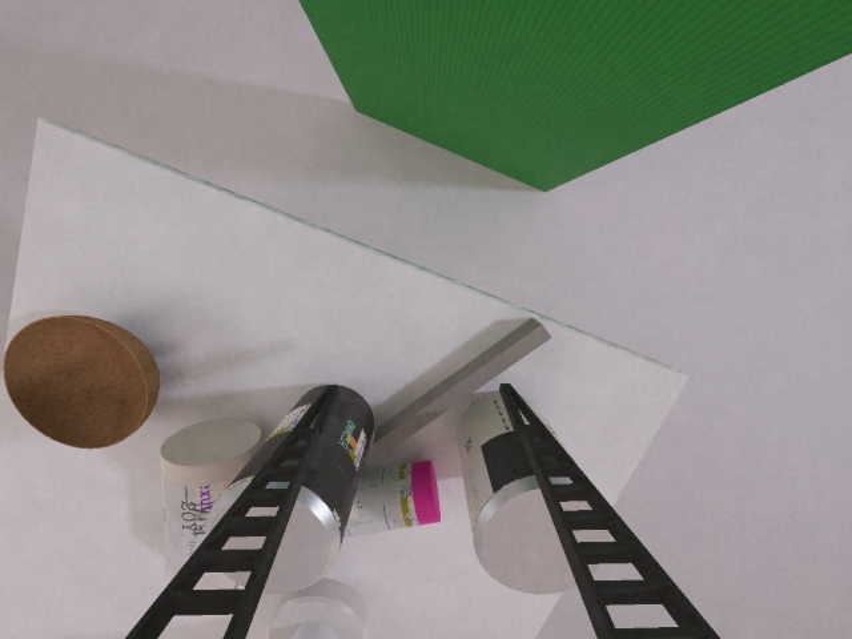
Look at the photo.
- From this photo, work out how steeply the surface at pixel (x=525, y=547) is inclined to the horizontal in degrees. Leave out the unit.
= 0
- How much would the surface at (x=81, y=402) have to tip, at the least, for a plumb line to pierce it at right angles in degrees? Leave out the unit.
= 46
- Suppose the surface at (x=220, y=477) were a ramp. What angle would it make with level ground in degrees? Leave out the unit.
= 38
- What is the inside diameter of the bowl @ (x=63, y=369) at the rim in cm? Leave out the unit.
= 9.6
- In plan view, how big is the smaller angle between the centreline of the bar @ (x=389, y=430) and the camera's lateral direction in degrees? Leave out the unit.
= 37
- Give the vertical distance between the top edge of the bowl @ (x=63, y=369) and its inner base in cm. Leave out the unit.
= 3.5
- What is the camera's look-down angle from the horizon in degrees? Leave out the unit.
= 78
